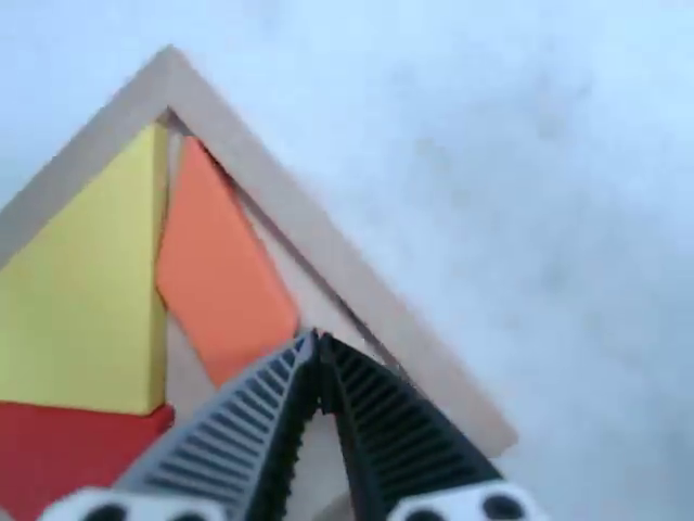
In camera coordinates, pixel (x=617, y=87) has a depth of 4in.
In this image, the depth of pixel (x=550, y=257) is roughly 4in.
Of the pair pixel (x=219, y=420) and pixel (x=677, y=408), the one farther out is pixel (x=677, y=408).
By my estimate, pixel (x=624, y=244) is 4in from the camera.
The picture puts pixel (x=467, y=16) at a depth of 4in.
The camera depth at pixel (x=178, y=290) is 5in.
